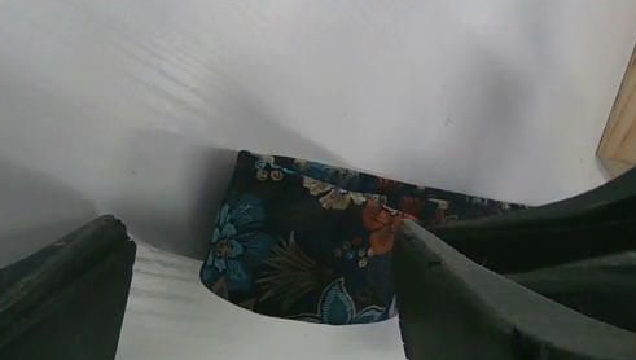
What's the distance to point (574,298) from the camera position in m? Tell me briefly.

Around 0.189 m.

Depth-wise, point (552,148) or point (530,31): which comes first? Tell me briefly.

point (530,31)

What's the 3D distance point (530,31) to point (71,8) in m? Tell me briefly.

About 0.262 m, straight-line.

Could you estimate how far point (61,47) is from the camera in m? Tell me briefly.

0.130 m or so.

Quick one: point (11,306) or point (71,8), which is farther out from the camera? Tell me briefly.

Looks like point (71,8).

